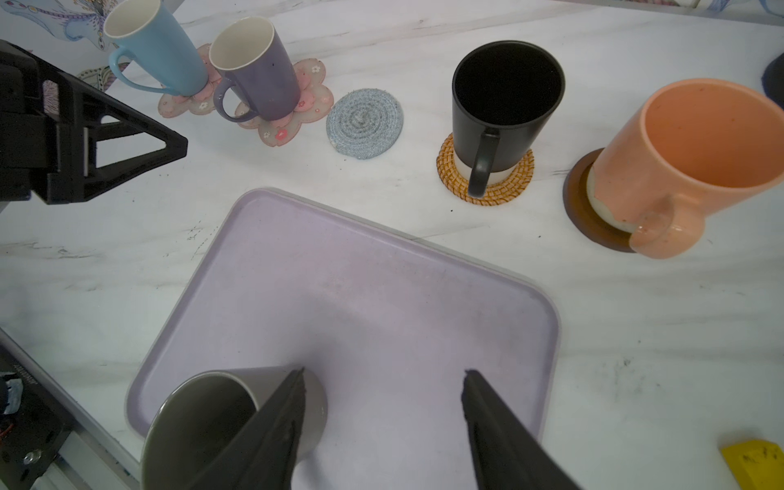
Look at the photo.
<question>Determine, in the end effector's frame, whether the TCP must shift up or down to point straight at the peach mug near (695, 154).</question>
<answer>In gripper coordinates, pointing straight at the peach mug near (695, 154) requires the gripper to move up.</answer>
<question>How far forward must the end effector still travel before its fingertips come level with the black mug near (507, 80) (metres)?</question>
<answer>Along the gripper's pointing direction, the black mug near (507, 80) lies ahead of the fingertips by 0.239 metres.</answer>
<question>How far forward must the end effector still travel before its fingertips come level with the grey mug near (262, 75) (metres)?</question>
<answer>Along the gripper's pointing direction, the grey mug near (262, 75) lies ahead of the fingertips by 0.319 metres.</answer>
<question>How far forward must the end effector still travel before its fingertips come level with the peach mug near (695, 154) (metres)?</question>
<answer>Along the gripper's pointing direction, the peach mug near (695, 154) lies ahead of the fingertips by 0.184 metres.</answer>
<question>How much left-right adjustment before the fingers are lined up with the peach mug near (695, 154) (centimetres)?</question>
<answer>Relative to the jaws, the side-to-side position of the peach mug near (695, 154) is 27.3 centimetres right.</answer>
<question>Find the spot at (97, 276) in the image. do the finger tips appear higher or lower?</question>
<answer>The finger tips are lower in the image.</answer>
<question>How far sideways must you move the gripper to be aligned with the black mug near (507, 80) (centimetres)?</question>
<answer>The lateral move that lines the hand up with the black mug near (507, 80) is 11.9 centimetres right.</answer>
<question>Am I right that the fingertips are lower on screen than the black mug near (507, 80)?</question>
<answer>Yep.</answer>
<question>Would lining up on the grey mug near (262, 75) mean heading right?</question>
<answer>Nope.</answer>
